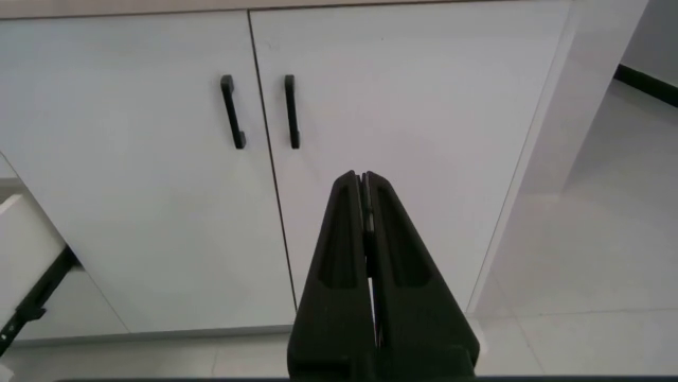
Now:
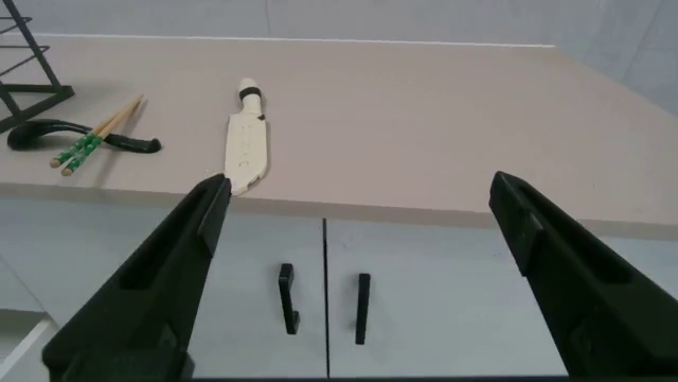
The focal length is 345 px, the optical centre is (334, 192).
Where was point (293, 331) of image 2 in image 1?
[241, 146]
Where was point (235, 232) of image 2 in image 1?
[176, 40]
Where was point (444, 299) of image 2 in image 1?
[361, 100]
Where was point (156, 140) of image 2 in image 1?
out of view
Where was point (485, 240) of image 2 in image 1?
[377, 21]
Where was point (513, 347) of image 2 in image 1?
[428, 152]
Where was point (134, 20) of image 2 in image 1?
out of view
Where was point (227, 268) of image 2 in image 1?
[175, 88]
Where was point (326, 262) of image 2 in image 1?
[258, 70]
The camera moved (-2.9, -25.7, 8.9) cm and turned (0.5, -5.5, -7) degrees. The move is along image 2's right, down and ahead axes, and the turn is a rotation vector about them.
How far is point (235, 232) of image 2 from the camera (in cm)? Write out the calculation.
Match in image 1: (176, 40)
Lens distortion: small
With the camera's turn undone = (176, 40) rotated by (-0.5, 5.5, 7) degrees = (233, 33)
Disparity in y = 33 − 232 = -199 px
Pixels from centre = 33 − 192 = -159 px
Depth = (focal length × move down − pixels from centre × move ahead) ÷ disparity = (345 × (-25.7) − (-159) × 8.9) ÷ (-199) = (-8866.5 − (-1415.1)) ÷ (-199) = -7451.4 ÷ (-199) = 37.4 cm
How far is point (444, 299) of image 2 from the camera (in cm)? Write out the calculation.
Match in image 1: (361, 100)
Lens distortion: small
With the camera's turn undone = (361, 100) rotated by (-0.5, 5.5, 7) degrees = (406, 108)
Disparity in y = 108 − 299 = -191 px
Pixels from centre = 108 − 192 = -84 px
Depth = (focal length × move down − pixels from centre × move ahead) ÷ disparity = (345 × (-25.7) − (-84) × 8.9) ÷ (-191) = (-8866.5 − (-747.6)) ÷ (-191) = -8118.9 ÷ (-191) = 42.5 cm
